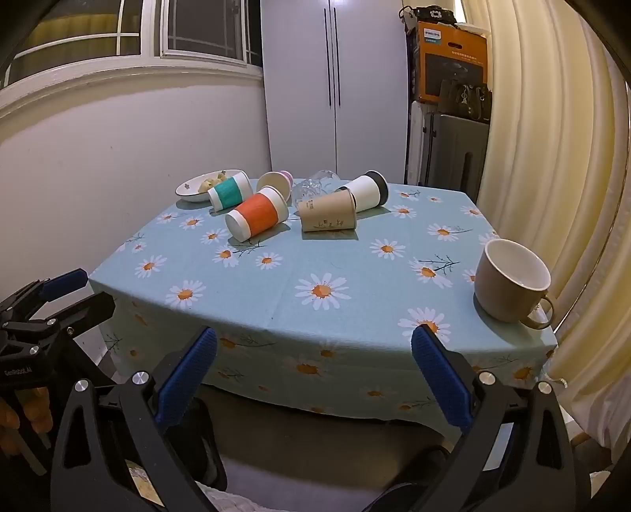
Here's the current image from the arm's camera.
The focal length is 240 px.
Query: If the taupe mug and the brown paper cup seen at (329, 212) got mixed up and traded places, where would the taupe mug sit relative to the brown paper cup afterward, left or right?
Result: left
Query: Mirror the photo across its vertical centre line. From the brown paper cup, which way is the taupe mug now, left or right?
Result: left
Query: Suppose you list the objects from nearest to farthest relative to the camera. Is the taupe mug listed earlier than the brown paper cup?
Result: yes
